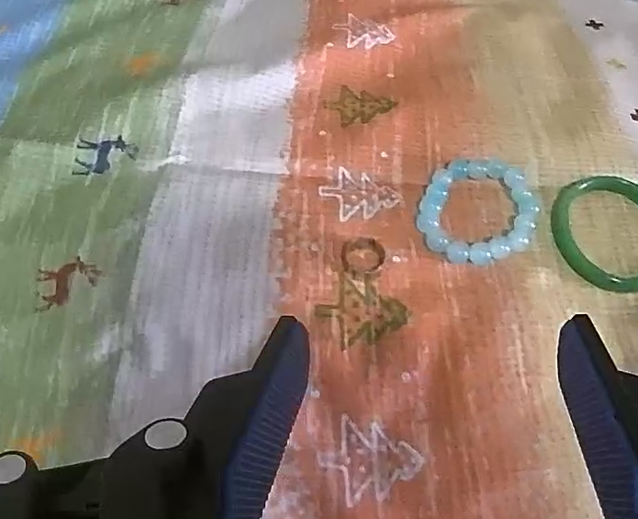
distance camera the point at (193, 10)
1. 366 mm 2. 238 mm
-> 1. 366 mm
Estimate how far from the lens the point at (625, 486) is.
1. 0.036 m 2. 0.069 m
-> 2. 0.069 m
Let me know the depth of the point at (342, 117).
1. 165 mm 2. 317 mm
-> 2. 317 mm
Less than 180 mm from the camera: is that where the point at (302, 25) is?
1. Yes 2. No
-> 2. No
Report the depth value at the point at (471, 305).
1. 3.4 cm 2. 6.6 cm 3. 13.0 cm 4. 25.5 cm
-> 4. 25.5 cm
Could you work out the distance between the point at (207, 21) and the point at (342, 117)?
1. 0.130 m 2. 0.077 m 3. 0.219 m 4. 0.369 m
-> 1. 0.130 m
